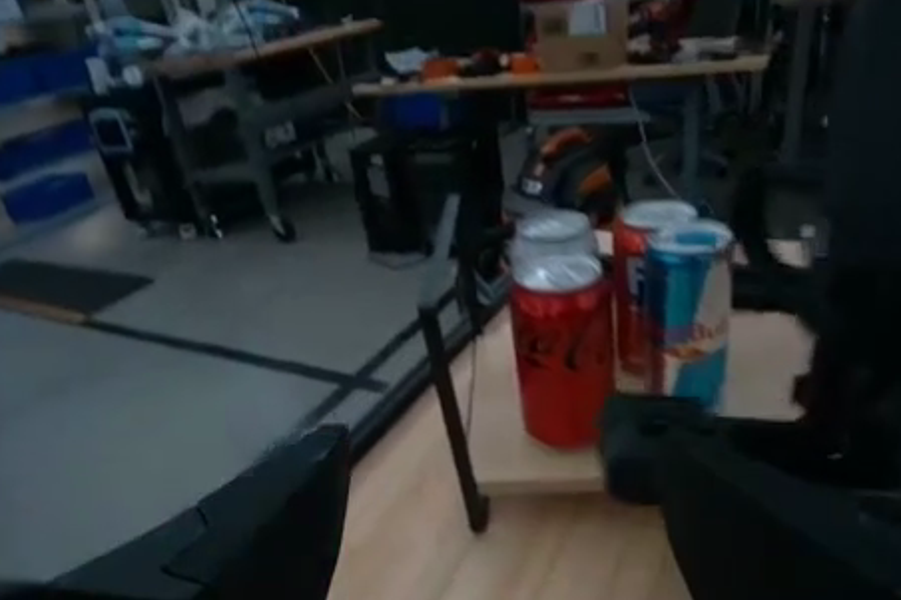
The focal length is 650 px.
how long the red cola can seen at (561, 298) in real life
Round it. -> 13 cm
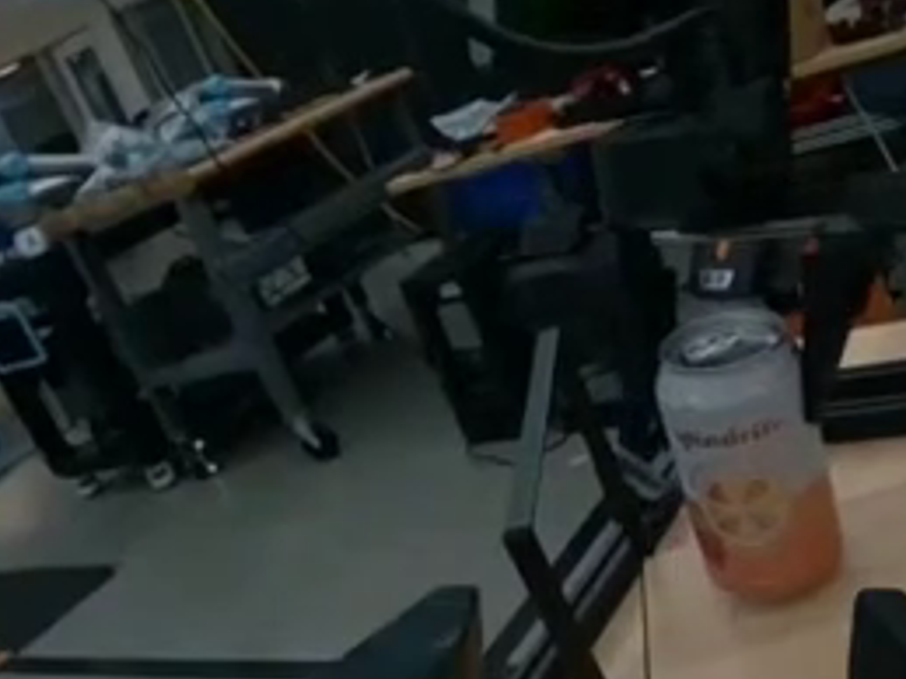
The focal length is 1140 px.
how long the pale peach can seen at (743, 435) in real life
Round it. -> 13 cm
